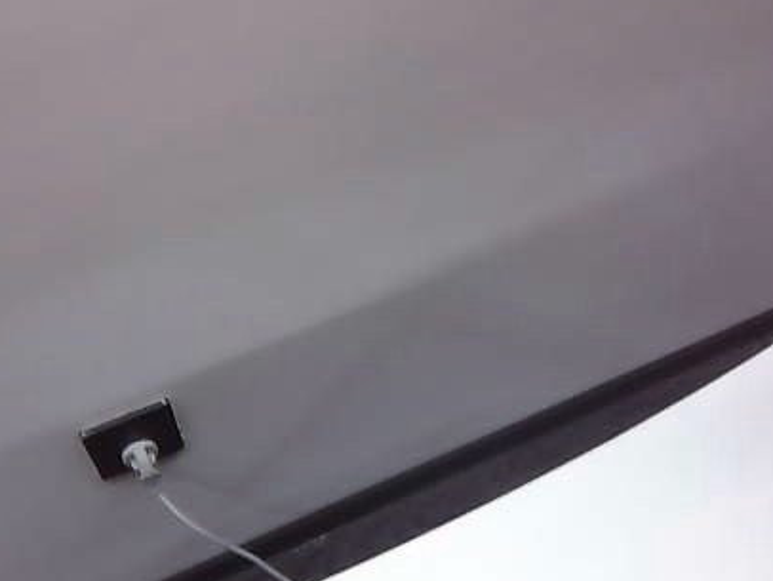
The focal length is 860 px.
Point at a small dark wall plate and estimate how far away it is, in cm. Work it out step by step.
Pixel: (151, 423)
Edges: (90, 456), (178, 423)
Size in the image = √((178 − 90)² + (456 − 423)²) = 94 px
Real size ≈ 8.8 cm
Distance = focal length × real size / size in the image = 860 × 8.8 / 94 = 80.5 cm
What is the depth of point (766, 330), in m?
1.262
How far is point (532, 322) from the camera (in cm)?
99.5
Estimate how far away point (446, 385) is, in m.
1.014
